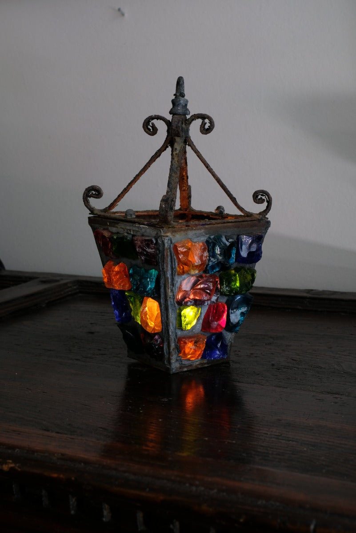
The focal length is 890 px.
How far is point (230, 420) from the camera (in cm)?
79.3
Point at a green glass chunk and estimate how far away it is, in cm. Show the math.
Position in the image: (237, 280)
Edge pixels: (220, 287), (255, 274)
Apparent size = sqrt((255 - 220)**2 + (287 - 274)**2) = 37 px
Real size ~ 3.9 cm
Depth = focal length * real size / apparent size = 890 * 3.9 / 37 = 93.8 cm
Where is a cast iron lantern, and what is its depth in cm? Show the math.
Position in the image: (179, 260)
Edge pixels: (177, 81), (181, 368)
Apparent size = sqrt((181 - 177)**2 + (368 - 81)**2) = 287 px
Real size ~ 29.3 cm
Depth = focal length * real size / apparent size = 890 * 29.3 / 287 = 90.9 cm
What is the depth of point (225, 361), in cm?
94.4
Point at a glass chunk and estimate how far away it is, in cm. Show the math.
Position in the image: (198, 290)
Edge pixels: (175, 298), (218, 283)
Apparent size = sqrt((218 - 175)**2 + (298 - 283)**2) = 46 px
Real size ~ 4.6 cm
Depth = focal length * real size / apparent size = 890 * 4.6 / 46 = 89.0 cm
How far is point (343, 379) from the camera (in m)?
0.884
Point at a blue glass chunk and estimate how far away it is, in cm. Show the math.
Position in the image: (220, 252)
Edge pixels: (213, 272), (225, 235)
Apparent size = sqrt((225 - 213)**2 + (272 - 235)**2) = 39 px
Real size ~ 3.9 cm
Depth = focal length * real size / apparent size = 890 * 3.9 / 39 = 89.0 cm
